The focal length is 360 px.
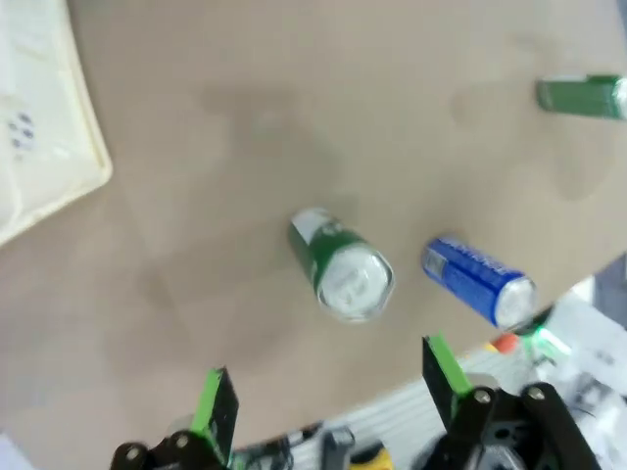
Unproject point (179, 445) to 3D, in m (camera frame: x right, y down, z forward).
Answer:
(-0.037, 0.058, 0.086)

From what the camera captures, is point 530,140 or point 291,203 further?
point 530,140

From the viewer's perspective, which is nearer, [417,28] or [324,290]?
[324,290]

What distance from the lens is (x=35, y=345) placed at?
29.1 cm

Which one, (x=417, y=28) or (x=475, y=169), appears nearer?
(x=417, y=28)

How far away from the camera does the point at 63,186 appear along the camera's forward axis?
0.847 ft

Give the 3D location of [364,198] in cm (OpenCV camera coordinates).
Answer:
(5.7, -4.5, 35.0)

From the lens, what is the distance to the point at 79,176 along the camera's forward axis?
26.2cm

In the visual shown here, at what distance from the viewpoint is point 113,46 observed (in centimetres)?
24.5

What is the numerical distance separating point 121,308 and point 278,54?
0.925ft

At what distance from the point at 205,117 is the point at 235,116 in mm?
27

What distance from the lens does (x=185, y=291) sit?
1.064 ft

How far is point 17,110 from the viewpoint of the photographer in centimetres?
22.1

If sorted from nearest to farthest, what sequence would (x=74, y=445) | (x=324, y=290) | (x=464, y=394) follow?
(x=464, y=394) < (x=324, y=290) < (x=74, y=445)

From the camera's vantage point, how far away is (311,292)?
1.184 feet

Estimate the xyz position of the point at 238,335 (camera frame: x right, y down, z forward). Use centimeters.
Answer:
(-7.1, 9.5, 35.1)

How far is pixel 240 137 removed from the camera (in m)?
0.30

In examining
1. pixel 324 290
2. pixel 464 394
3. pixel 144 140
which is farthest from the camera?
pixel 144 140

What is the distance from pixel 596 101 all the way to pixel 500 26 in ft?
0.49

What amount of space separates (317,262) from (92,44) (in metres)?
0.27

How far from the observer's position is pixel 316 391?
39.9 cm

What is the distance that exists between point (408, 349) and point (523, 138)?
31.3 centimetres

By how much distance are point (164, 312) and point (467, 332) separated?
38.6 centimetres
